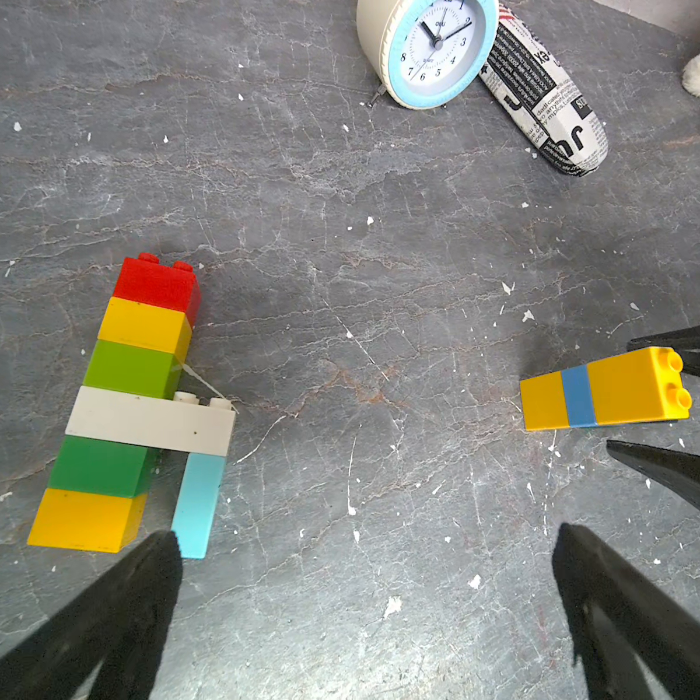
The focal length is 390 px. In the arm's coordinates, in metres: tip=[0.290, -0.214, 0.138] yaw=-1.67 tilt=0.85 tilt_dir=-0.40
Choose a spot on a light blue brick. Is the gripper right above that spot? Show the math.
Light blue brick: pixel (198, 503)
Going straight down, the gripper lands at: (293, 516)
Error right in the picture ≈ -0.046 m
Error up in the picture ≈ 0.008 m
Picture right, in the arm's axes = (cos(yaw), sin(yaw)) = (cos(-1.67), sin(-1.67)) = (-0.099, -0.995)
Picture up, in the arm's axes = (-sin(yaw), cos(yaw)) = (0.995, -0.099)
Move = error right × picture right + error up × picture up = -0.046 × (-0.099, -0.995) + 0.008 × (0.995, -0.099) = (0.013, 0.045) m
Target = tip + move = (0.290, -0.214) + (0.013, 0.045) = (0.303, -0.169) m
Distance to move = √(0.013² + 0.045²) = 0.047 m
Lined up (within 0.02 m)? 0.047 ≥ 0.02, so no
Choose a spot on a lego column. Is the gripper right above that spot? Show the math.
Lego column: pixel (136, 417)
Going straight down, the gripper lands at: (293, 516)
Error right in the picture ≈ -0.074 m
Error up in the picture ≈ 0.041 m
Picture right, in the arm's axes = (cos(yaw), sin(yaw)) = (cos(-1.67), sin(-1.67)) = (-0.099, -0.995)
Picture up, in the arm's axes = (-sin(yaw), cos(yaw)) = (0.995, -0.099)
Move = error right × picture right + error up × picture up = -0.074 × (-0.099, -0.995) + 0.041 × (0.995, -0.099) = (0.048, 0.070) m
Target = tip + move = (0.290, -0.214) + (0.048, 0.070) = (0.338, -0.144) m
Distance to move = √(0.048² + 0.070²) = 0.085 m
Lined up (within 0.02 m)? 0.085 ≥ 0.02, so no
